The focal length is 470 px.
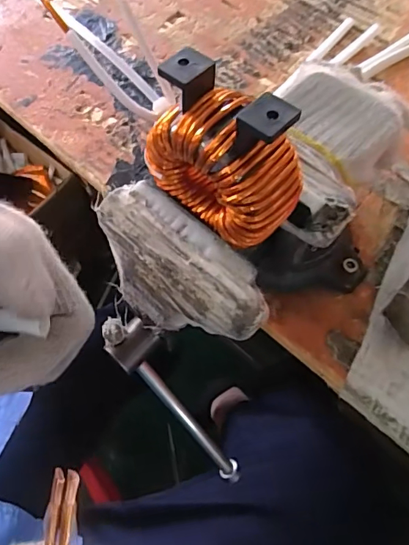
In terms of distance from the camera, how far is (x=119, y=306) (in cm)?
27.6

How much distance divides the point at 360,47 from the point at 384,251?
0.245 m

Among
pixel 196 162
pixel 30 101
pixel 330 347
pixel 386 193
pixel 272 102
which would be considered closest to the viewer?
pixel 272 102

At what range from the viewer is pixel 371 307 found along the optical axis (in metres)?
0.367

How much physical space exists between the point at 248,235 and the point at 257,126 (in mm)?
68

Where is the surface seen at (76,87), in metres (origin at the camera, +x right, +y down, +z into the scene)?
(-0.132, -0.190, 0.460)

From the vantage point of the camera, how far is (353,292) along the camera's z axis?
0.372 meters

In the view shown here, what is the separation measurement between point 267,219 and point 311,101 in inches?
4.66

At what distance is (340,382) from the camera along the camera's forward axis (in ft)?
1.131

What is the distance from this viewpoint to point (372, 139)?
0.293 meters

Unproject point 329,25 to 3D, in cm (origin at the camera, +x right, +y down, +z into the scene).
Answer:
(13.9, -27.4, 51.1)

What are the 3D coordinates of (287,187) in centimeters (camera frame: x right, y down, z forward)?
(3.9, -4.1, 22.5)

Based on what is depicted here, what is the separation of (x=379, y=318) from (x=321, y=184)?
0.467ft

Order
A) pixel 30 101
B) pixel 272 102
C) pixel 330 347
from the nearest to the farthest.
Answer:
pixel 272 102
pixel 330 347
pixel 30 101

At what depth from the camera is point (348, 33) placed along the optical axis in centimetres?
50.0

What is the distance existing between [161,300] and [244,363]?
0.719m

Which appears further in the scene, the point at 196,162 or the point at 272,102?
the point at 196,162

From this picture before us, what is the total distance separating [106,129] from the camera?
439 mm

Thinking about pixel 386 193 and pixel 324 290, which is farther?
pixel 386 193

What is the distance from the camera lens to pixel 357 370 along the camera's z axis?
0.345 m

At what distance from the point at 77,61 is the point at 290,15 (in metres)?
0.244

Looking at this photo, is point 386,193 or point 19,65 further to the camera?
point 19,65

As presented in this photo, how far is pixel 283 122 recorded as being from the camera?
183 millimetres
